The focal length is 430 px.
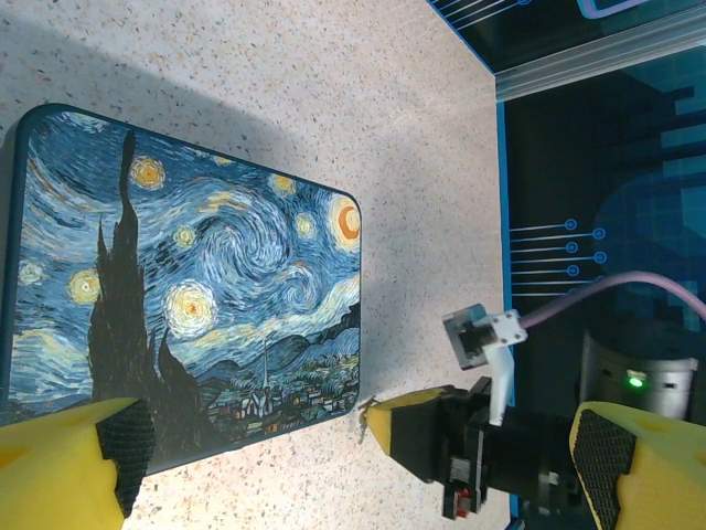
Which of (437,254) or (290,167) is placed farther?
(437,254)

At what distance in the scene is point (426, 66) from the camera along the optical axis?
511mm

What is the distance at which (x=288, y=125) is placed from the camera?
326mm

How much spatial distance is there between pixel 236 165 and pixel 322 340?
0.10 metres

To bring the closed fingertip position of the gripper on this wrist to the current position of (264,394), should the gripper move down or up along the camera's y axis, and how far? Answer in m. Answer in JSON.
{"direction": "down", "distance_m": 0.026}

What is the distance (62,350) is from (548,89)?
78.3 centimetres

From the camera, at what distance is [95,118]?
14.7 cm

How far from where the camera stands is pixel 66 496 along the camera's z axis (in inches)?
2.72

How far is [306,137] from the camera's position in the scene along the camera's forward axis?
1.117ft

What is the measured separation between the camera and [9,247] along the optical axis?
128 mm

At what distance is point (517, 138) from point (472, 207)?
234mm

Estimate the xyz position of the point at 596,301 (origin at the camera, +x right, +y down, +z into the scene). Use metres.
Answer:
(0.372, 0.057, 0.652)

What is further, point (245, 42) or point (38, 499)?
point (245, 42)

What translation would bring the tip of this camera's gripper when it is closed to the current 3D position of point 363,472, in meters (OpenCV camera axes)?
(0.008, 0.147, 0.280)

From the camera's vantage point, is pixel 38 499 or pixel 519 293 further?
pixel 519 293

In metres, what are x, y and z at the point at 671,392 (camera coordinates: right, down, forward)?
(0.164, 0.066, 0.219)

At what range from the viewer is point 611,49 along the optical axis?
634mm

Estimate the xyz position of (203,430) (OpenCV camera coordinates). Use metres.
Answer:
(-0.061, 0.067, 0.173)

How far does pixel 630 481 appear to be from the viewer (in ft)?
0.24

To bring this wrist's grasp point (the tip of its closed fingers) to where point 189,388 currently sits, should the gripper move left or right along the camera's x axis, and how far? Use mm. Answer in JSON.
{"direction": "left", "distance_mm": 66}

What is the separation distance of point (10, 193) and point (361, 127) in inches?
12.26

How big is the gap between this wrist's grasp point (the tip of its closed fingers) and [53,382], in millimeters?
104

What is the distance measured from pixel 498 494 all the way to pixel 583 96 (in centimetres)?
62.3

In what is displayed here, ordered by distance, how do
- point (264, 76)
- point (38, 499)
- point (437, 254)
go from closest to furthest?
point (38, 499), point (264, 76), point (437, 254)

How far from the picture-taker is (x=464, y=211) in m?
0.57

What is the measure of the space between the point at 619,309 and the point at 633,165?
0.22 meters

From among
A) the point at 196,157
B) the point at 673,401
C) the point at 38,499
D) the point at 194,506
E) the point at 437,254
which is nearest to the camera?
the point at 38,499
